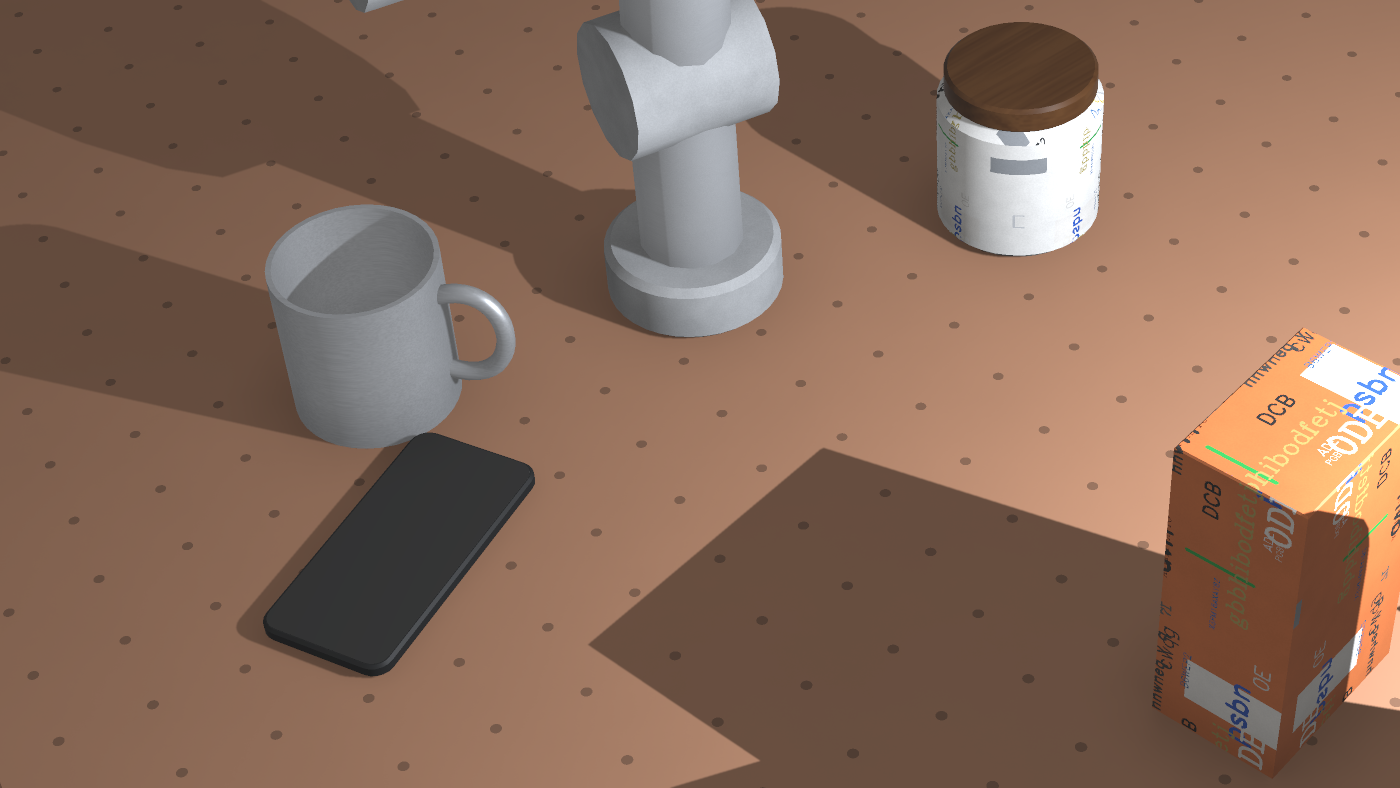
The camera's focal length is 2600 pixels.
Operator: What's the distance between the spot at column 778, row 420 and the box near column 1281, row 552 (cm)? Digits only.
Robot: 35
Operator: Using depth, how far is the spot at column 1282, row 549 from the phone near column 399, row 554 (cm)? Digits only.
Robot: 45
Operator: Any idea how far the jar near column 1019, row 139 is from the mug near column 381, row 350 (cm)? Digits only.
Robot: 35
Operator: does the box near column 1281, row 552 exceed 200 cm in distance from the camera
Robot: Nope
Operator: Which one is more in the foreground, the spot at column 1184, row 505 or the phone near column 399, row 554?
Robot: spot at column 1184, row 505
